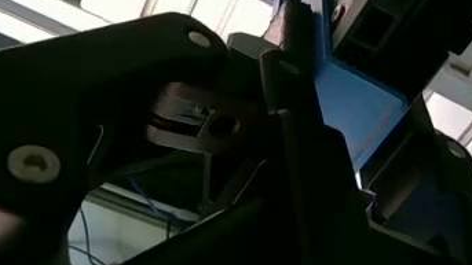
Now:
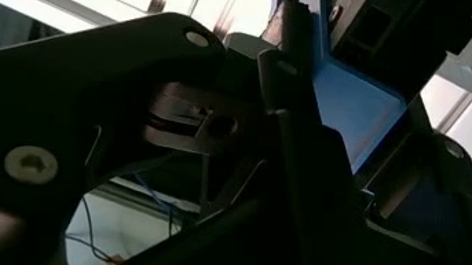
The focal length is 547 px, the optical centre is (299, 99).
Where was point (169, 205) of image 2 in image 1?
[167, 213]
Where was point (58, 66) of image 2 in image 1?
on the gripper
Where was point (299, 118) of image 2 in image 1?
on the gripper
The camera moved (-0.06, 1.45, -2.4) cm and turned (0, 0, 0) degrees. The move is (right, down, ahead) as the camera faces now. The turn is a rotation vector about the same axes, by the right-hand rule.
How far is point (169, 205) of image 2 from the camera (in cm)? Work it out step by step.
In image 1: (167, 213)
Lens distortion: small
Without the rotation = (167, 213) rotated by (0, 0, 0) degrees = (167, 213)
Shift in y = 213 − 205 = 8 px, too small to triangulate
Estimated depth ≈ 119.0 cm
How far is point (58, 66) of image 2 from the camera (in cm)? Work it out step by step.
In image 1: it moves with the camera, so can't triangulate
Estimated depth ≈ 8.8 cm
